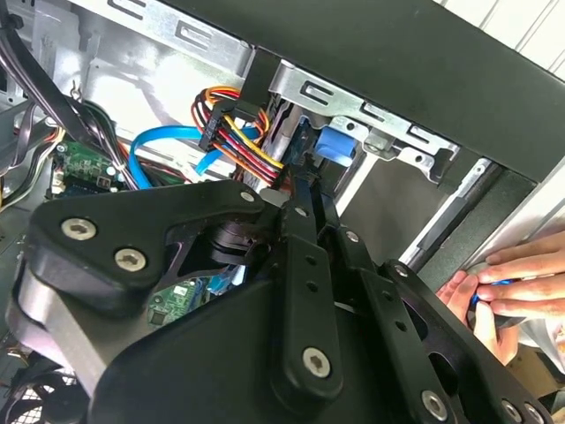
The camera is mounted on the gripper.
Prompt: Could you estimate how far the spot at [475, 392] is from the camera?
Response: Looking through the camera, the spot at [475, 392] is about 8.1 centimeters away.

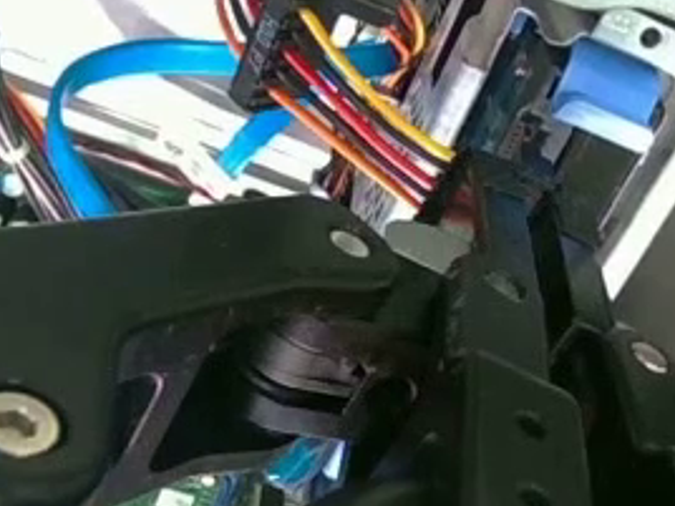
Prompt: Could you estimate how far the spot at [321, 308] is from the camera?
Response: Looking through the camera, the spot at [321, 308] is about 10.5 centimeters away.

